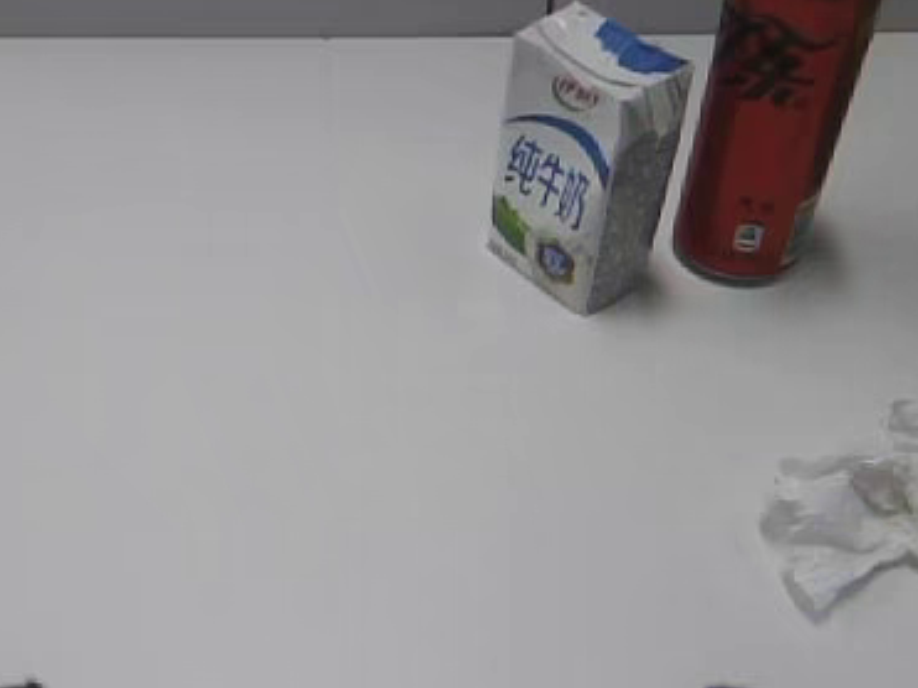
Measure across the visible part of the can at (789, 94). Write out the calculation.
True span ≈ 5.3 cm
Endpoints: (712, 70), (844, 112)
Span in pixels = √((844 - 712)² + (112 - 70)²) = 139 px
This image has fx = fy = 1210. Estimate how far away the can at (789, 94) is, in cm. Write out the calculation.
Distance from the camera = focal length · true span / span in pixels = 1210 · 5.3 / 139 = 46.1 cm
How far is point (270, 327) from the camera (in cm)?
51.4
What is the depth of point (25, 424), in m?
0.473
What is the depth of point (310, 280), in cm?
53.5
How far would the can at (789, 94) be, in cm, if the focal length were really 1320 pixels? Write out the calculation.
Distance from the camera = focal length · true span / span in pixels = 1320 · 5.3 / 139 = 50.3 cm
